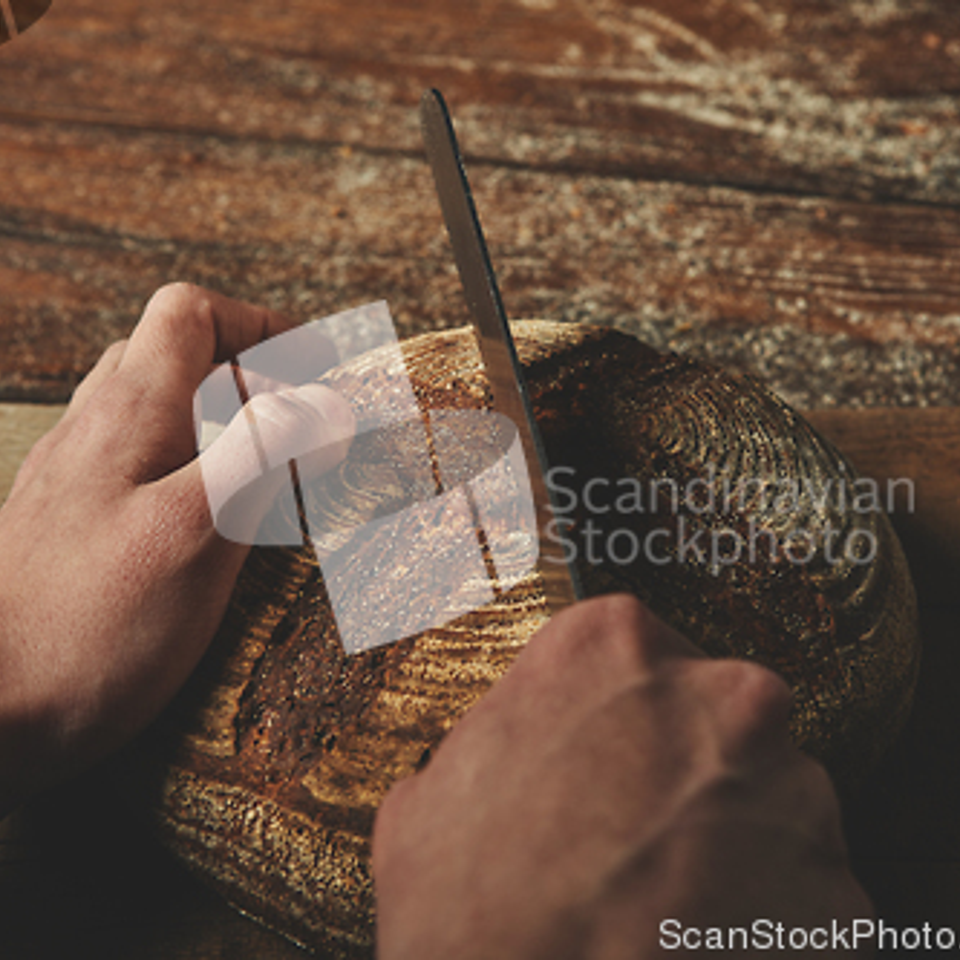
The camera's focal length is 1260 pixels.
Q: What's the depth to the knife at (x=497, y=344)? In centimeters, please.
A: About 34.6 centimeters.
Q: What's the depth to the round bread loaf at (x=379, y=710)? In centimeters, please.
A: About 34.2 centimeters.
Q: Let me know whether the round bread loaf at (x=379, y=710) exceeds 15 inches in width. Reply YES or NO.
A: NO.
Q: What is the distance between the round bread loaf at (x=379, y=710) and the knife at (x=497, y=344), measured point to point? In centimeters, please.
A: About 10.4 centimeters.
